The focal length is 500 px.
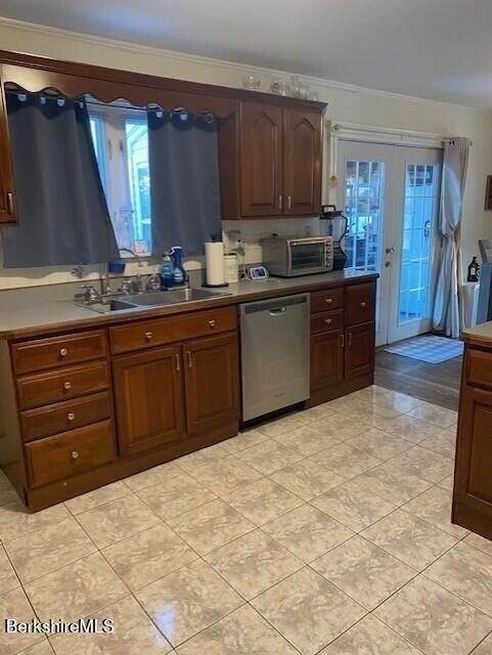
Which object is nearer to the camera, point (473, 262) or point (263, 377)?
point (263, 377)

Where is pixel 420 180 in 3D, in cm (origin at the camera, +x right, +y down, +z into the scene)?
(181, -152, 518)

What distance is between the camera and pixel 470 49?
132 inches

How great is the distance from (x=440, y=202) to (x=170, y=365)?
3878 millimetres

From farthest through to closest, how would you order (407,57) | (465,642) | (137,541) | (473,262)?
(473,262) → (407,57) → (137,541) → (465,642)

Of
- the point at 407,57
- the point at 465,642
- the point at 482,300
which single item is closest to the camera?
the point at 465,642

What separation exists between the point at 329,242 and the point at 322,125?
0.90 metres

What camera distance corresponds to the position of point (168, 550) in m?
2.17

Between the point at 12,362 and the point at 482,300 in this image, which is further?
the point at 482,300

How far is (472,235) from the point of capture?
5801 mm

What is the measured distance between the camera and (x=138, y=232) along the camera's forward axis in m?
3.33

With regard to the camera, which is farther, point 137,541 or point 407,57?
point 407,57

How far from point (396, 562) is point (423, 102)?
4.45m

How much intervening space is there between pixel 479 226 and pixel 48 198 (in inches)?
194

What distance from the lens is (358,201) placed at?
15.1 ft

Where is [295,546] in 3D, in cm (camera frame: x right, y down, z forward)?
(21, 95, 218)

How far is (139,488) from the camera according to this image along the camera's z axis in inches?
105

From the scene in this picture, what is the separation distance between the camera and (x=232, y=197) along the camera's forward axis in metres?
3.44

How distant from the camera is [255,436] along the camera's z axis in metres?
3.26

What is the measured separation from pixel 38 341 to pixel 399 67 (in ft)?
10.6

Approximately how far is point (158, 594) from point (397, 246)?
161 inches

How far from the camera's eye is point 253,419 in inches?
133

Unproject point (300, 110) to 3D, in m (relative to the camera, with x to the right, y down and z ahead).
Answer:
(0.39, -1.56, 3.58)
